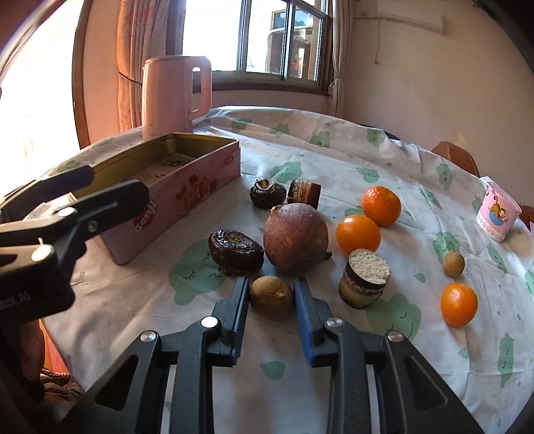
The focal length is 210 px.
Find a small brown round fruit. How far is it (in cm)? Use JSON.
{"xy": [270, 296], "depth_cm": 10.7}
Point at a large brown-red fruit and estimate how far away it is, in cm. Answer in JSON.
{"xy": [294, 239], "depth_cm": 12.1}
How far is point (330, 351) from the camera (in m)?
0.07
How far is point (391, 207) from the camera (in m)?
0.18
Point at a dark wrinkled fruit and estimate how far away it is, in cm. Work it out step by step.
Position in the image: (235, 249)
Edge pixels: (209, 252), (263, 252)
Size in the image = 263 - 209 = 54 px
Physical size ~ 3.7 cm
Depth = focal length * physical size / size in the image = 210 * 3.7 / 54 = 14.4 cm
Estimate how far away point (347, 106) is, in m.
2.06
